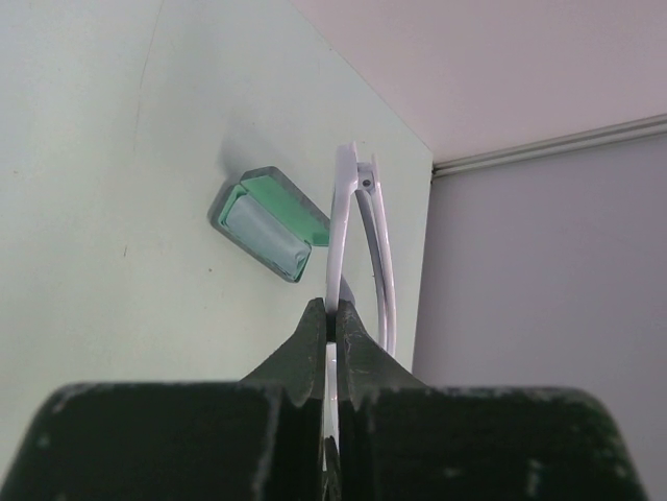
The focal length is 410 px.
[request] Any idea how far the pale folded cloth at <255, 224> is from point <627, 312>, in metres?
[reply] Close to 0.675 m.
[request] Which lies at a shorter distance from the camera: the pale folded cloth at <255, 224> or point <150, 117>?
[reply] It's point <150, 117>.
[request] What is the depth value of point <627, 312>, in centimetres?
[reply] Estimated at 72.8 cm.
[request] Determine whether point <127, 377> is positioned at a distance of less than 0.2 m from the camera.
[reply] Nope
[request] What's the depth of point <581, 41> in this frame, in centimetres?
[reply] 64.4 cm.
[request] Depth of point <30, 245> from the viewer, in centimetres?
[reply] Roughly 36.6 cm.
